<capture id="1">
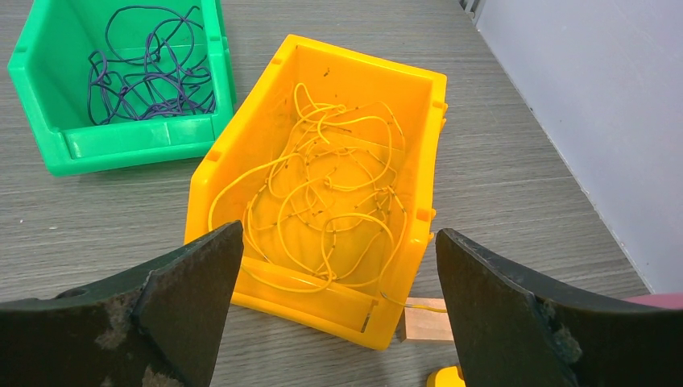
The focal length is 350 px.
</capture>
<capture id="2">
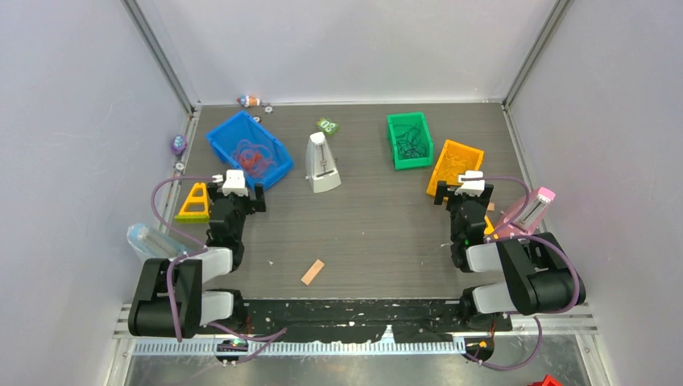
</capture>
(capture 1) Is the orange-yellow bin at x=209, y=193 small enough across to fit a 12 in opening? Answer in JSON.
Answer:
{"estimate": true}
